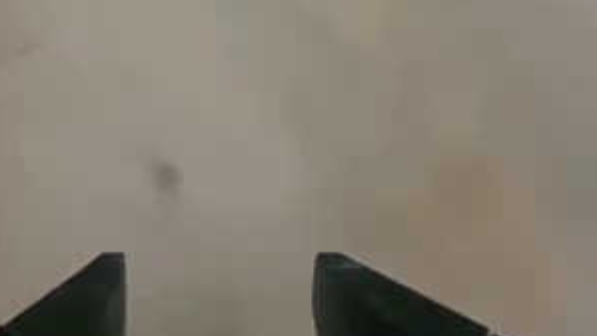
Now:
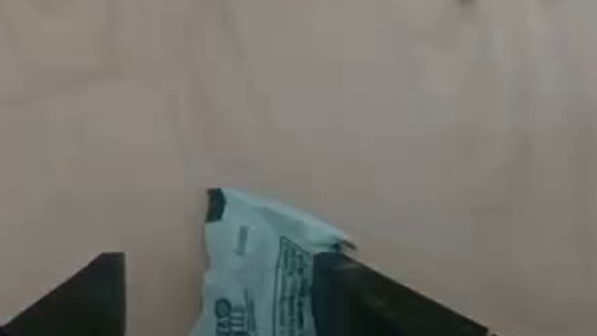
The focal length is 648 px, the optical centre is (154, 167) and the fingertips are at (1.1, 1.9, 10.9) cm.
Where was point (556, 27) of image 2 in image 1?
[232, 191]
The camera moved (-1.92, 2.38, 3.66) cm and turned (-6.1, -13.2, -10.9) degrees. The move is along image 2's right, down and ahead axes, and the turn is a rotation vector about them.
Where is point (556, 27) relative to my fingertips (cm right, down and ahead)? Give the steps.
Same point in image 1: (232, 191)
Lens distortion: small
Without the rotation = (232, 191) rotated by (6.1, 13.2, 10.9) degrees = (390, 151)
Shift in x = 390 − 556 = -166 px
Pixels from centre = 390 − 154 = 236 px
Depth = (focal length × move right − pixels from centre × move ahead) ÷ shift = (648 × (-1.92) − 236 × 3.66) ÷ (-166) = (-1244.16 − 863.76) ÷ (-166) = -2107.92 ÷ (-166) = 12.7 cm
Right of the camera = (x − centre x) × depth ÷ focal length = (556 − 154) × 12.7 ÷ 648 = 7.9 cm
Down from the camera = (y − centre y) × depth ÷ focal length = (27 − 167) × 12.7 ÷ 648 = -2.7 cm
Offset = (right, down, depth) − fingertips = (7.9, -2.7, 12.7) − (1.1, 1.9, 10.9) = (6.8, -4.6, 1.8) cm
Is that point where the fingertips would close? no
